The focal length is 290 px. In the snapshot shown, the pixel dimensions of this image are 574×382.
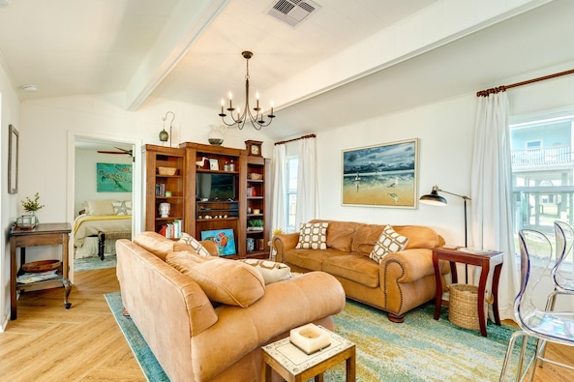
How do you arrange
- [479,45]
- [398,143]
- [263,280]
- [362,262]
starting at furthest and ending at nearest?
[398,143] → [362,262] → [479,45] → [263,280]

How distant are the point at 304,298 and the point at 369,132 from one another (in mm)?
3068

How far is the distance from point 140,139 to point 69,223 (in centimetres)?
150

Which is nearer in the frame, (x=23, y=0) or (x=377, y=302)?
(x=23, y=0)

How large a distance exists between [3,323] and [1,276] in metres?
0.44

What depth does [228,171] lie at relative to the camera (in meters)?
4.92

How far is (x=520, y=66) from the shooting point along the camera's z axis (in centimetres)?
265

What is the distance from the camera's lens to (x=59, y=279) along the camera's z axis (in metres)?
3.16

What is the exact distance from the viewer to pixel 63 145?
3.80 meters

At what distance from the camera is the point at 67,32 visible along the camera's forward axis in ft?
7.26

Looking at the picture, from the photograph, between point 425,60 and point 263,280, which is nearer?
point 263,280

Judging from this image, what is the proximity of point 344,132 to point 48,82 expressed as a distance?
3.75 m

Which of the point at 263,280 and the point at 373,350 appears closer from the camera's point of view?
the point at 263,280

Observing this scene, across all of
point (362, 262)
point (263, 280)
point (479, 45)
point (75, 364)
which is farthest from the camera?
point (362, 262)

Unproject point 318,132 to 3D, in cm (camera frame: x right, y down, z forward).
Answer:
(56, -101, 494)

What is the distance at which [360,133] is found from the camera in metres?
4.30

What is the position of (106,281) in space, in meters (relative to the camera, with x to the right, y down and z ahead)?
(-2.52, 1.28, 4.00)

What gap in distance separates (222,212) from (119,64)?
2.64 m

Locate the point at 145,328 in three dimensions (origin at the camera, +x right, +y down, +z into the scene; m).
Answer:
(-1.03, 1.01, 2.08)

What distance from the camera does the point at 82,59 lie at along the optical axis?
2.75 m

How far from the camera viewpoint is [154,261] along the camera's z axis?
6.08 ft

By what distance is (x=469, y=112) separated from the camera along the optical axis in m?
3.17

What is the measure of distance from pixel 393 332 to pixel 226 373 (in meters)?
1.67
